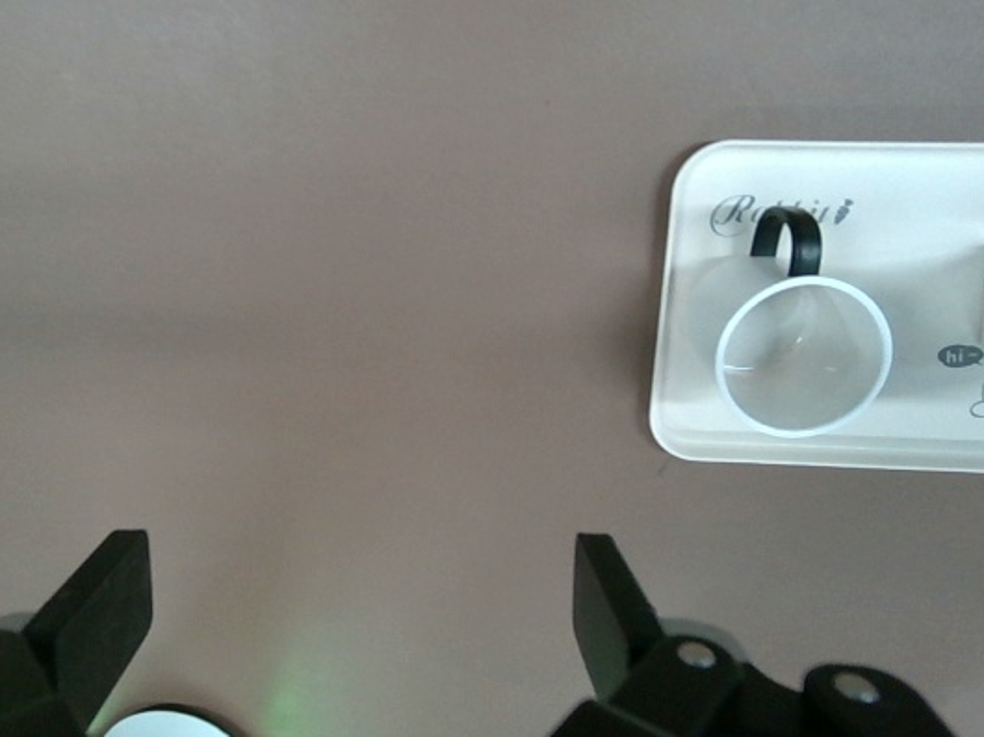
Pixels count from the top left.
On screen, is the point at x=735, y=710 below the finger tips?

Yes

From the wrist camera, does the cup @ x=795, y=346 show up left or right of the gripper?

Right

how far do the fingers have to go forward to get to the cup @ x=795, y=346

32 cm

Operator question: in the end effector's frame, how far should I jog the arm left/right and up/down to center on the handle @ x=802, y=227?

Right by 23 cm, then up by 8 cm

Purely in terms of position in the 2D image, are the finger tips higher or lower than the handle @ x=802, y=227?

Lower

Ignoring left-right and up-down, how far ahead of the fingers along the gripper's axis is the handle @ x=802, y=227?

24 cm

